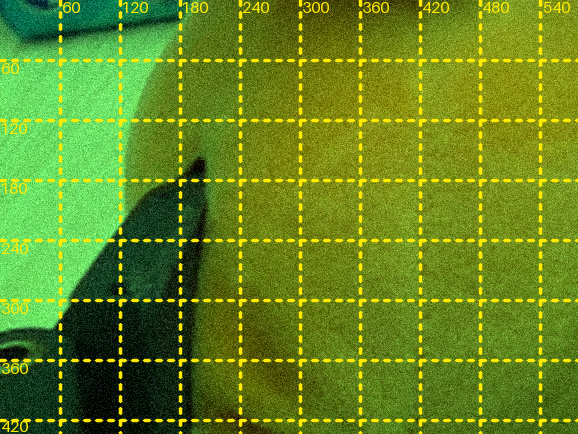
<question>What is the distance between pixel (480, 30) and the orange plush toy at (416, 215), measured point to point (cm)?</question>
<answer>roughly 2.5 centimetres</answer>
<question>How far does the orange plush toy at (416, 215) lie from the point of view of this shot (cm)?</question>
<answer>roughly 7.6 centimetres</answer>
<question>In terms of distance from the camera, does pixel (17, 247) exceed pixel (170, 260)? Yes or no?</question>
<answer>yes</answer>
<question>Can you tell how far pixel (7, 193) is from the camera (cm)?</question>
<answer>roughly 26.2 centimetres</answer>
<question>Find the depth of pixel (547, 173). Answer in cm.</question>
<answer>roughly 7.7 centimetres</answer>
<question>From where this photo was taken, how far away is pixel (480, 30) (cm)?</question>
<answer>roughly 8.2 centimetres</answer>
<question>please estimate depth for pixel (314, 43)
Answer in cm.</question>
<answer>roughly 8.5 centimetres</answer>
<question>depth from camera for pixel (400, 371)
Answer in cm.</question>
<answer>roughly 7.6 centimetres</answer>
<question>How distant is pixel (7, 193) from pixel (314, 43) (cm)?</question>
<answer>roughly 20.6 centimetres</answer>
